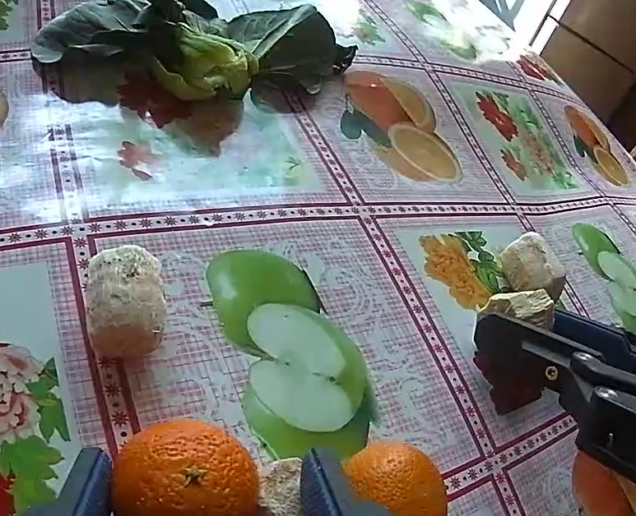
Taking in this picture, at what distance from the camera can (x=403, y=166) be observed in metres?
0.274

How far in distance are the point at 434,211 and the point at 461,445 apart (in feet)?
0.409

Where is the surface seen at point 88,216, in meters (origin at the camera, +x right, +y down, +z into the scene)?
(-0.083, -0.017, 0.172)

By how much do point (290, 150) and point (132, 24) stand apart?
10.6 centimetres

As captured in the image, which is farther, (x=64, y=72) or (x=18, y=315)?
(x=64, y=72)

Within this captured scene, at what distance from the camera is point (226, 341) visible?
0.162m

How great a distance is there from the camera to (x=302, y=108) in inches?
10.65

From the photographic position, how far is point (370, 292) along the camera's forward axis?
0.661ft

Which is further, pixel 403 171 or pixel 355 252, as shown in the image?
pixel 403 171

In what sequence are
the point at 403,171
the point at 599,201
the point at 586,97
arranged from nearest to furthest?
the point at 403,171
the point at 599,201
the point at 586,97

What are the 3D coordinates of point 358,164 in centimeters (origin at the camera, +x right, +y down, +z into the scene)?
(2.2, -4.8, 25.7)

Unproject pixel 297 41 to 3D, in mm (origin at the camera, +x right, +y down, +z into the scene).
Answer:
(-7, -125, 275)

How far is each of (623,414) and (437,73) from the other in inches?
11.55

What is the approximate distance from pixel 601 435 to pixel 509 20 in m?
1.561

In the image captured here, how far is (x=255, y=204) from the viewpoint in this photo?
209 millimetres

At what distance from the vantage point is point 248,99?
0.845ft

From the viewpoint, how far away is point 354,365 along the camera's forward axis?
0.176 meters

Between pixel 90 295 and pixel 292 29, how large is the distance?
0.681 ft

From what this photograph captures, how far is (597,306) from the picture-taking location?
274mm

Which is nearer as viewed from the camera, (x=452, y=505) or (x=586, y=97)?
(x=452, y=505)

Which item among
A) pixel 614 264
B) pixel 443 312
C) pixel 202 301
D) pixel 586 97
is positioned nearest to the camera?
pixel 202 301

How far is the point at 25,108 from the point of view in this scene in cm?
19.6

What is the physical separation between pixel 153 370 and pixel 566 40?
5.024 feet
